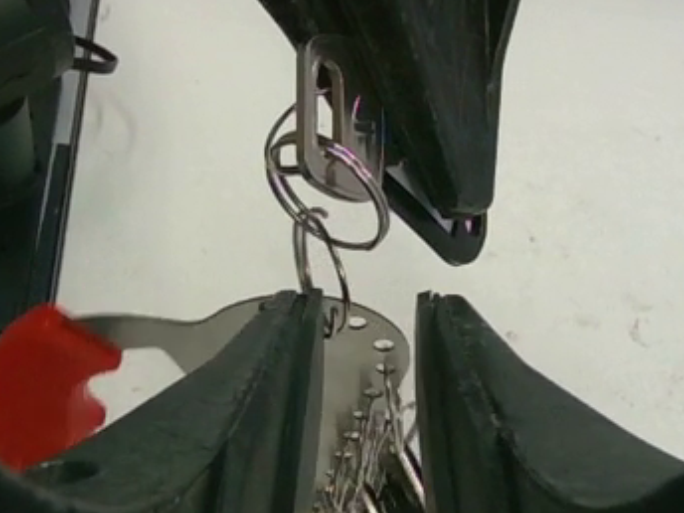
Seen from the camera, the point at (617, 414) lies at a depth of 452 millimetres.
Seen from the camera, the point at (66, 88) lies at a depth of 543 millimetres.
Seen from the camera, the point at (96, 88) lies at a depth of 550 millimetres.
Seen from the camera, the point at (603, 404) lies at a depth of 455 millimetres.
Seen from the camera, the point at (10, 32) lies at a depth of 373 millimetres.
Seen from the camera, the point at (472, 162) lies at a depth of 144 millimetres.
